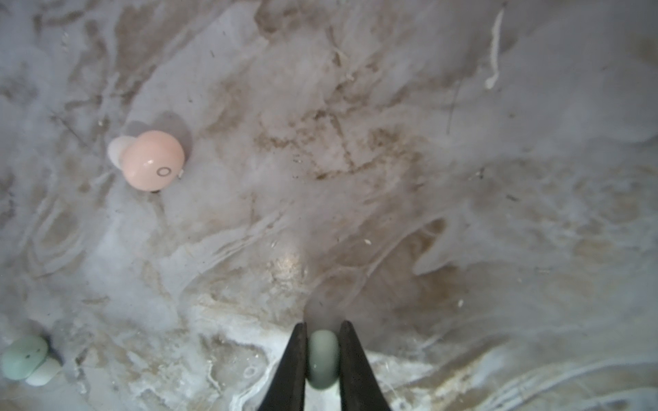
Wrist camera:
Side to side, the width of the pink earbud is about 0.8 inches.
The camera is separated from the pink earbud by 3.0 inches.
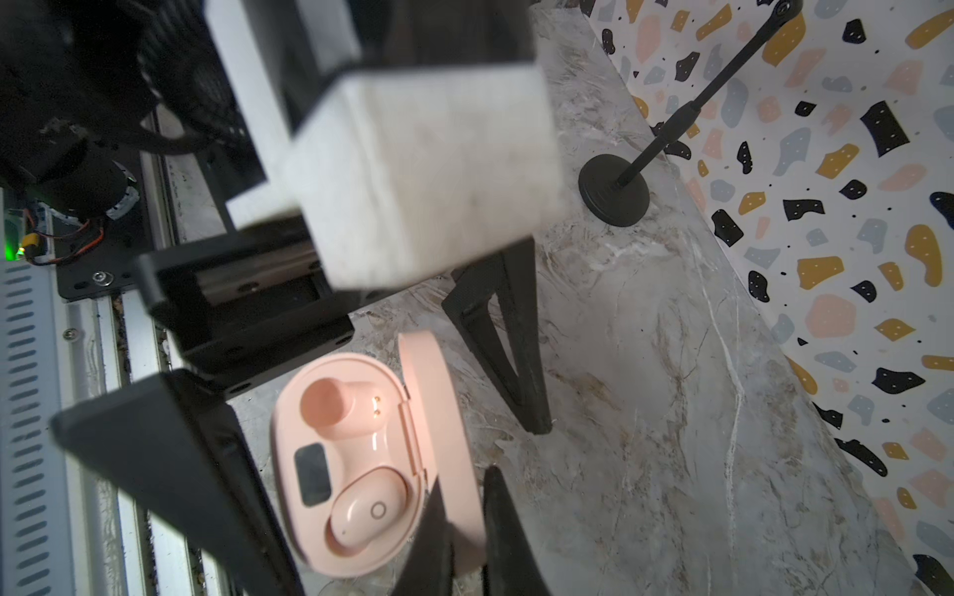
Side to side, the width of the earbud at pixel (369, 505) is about 0.6 inches.
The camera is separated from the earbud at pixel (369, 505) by 3.6 inches.
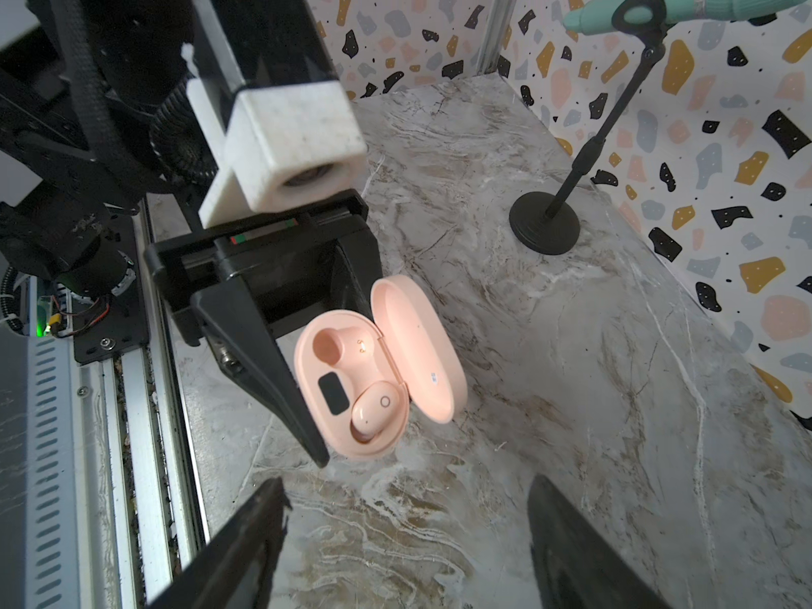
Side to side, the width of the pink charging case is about 2.4 inches.
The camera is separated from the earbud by 5.4 inches.
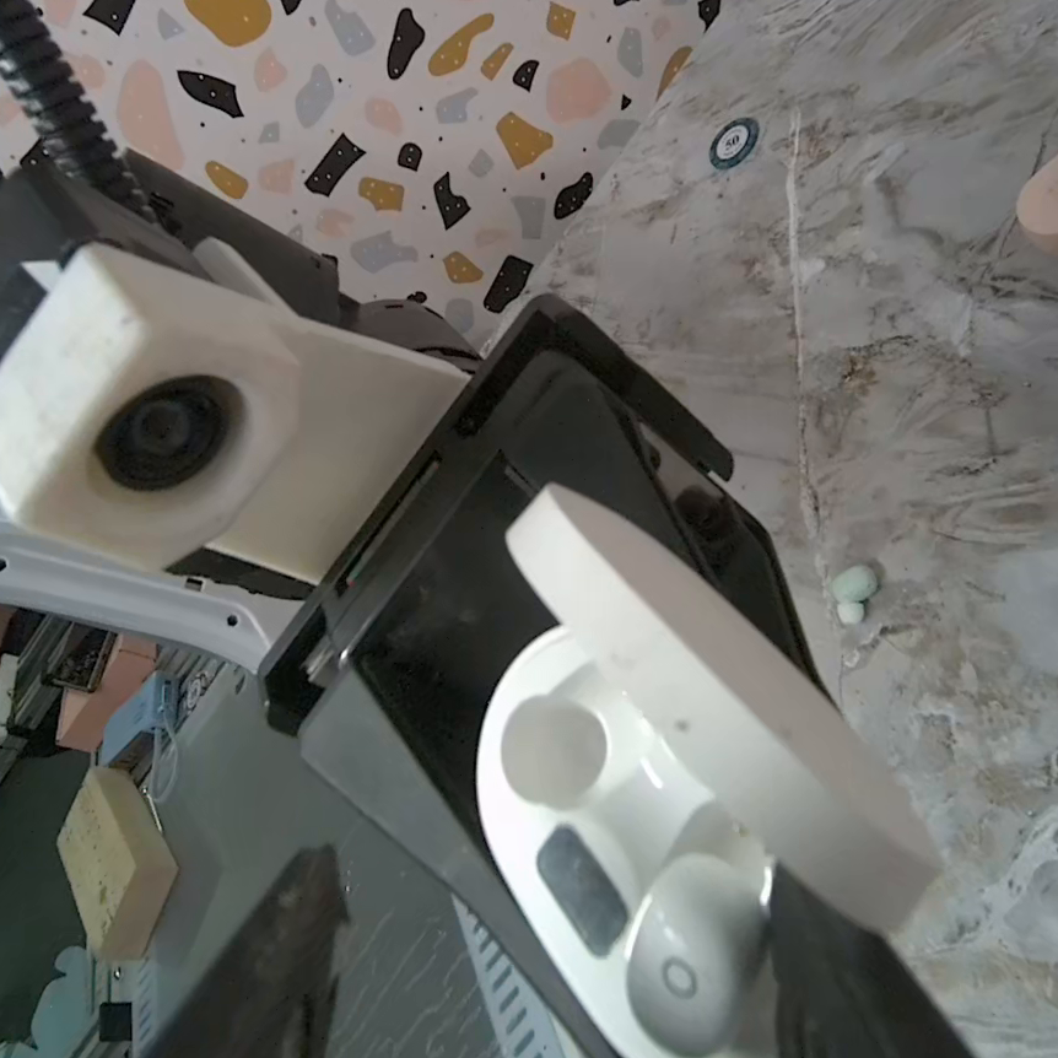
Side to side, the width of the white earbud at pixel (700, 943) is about 0.6 inches.
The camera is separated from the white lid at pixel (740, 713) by 3.1 inches.
